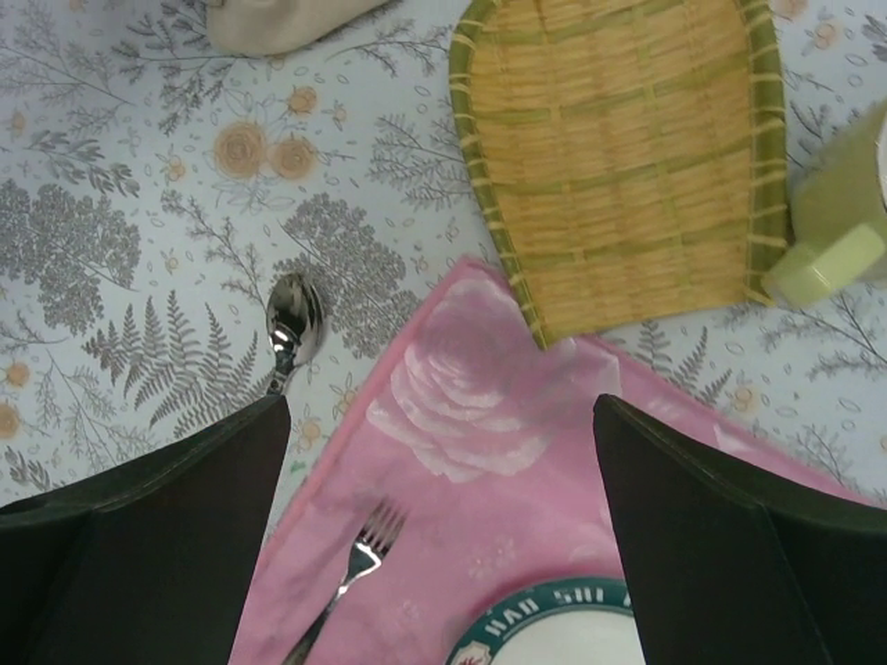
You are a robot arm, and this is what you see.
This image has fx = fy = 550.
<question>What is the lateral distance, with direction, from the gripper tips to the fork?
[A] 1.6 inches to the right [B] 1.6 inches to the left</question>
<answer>[B] 1.6 inches to the left</answer>
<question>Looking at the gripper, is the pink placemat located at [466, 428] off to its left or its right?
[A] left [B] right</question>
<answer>[B] right</answer>
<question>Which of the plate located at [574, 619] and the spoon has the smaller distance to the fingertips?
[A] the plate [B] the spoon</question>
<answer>[B] the spoon</answer>
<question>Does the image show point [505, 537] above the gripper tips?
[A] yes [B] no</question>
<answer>[B] no</answer>
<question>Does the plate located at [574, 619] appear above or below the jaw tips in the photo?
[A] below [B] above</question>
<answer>[A] below</answer>
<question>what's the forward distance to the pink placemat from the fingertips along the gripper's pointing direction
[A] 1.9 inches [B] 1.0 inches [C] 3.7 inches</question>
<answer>[C] 3.7 inches</answer>
